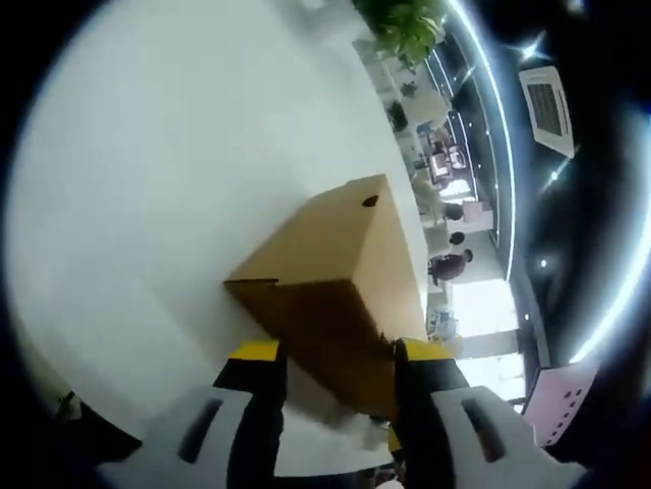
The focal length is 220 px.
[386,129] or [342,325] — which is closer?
[342,325]

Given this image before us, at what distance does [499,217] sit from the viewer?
3757mm

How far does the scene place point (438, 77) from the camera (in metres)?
3.515

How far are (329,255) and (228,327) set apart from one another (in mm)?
94

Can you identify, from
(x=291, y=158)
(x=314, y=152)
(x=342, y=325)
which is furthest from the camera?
(x=314, y=152)

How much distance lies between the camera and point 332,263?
10.2 centimetres

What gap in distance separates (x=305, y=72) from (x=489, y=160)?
5.097 metres

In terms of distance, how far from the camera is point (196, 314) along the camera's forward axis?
0.114 meters

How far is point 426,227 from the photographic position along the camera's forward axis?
307.5cm

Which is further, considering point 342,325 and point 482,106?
point 482,106

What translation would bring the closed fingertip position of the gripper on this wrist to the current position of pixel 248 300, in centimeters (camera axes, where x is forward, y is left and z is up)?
(1.0, 5.7, 1.5)

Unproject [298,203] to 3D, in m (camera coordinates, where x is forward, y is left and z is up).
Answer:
(0.226, 0.041, 0.048)

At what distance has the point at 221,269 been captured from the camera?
13.7cm

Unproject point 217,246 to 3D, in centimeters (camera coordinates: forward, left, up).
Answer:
(13.7, 8.6, 0.2)

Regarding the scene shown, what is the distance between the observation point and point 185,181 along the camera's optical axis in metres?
0.116

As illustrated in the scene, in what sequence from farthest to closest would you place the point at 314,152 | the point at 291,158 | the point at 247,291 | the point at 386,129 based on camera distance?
the point at 386,129 > the point at 314,152 > the point at 291,158 > the point at 247,291

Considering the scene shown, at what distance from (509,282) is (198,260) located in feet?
16.843

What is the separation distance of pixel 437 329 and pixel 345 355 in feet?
12.707

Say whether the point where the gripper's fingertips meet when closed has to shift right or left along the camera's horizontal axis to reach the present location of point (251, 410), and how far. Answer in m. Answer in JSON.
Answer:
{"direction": "left", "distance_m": 0.026}

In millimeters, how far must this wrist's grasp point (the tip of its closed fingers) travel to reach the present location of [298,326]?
21

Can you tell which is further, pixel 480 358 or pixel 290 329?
pixel 480 358

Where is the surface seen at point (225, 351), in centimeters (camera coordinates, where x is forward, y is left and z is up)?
(12.5, 8.0, -7.4)

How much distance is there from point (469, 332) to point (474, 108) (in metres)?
4.802

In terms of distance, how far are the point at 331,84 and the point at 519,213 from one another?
437.7 centimetres

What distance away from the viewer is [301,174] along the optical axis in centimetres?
23.7

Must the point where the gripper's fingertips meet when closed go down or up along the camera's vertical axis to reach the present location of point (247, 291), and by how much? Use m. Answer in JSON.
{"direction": "up", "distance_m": 0.023}

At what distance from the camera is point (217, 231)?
0.138 m
